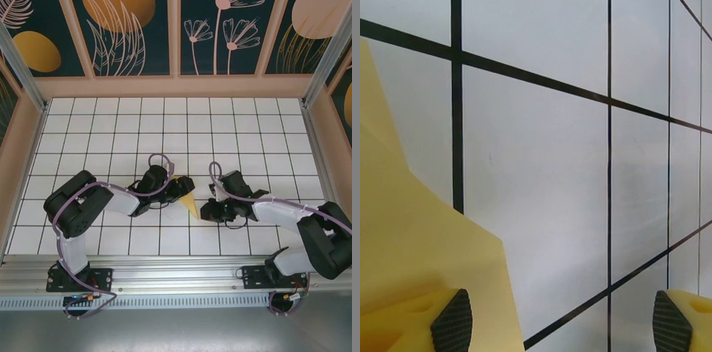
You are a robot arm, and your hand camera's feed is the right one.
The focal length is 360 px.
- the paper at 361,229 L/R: Left
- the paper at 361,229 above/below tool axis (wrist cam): 2.6 centimeters up
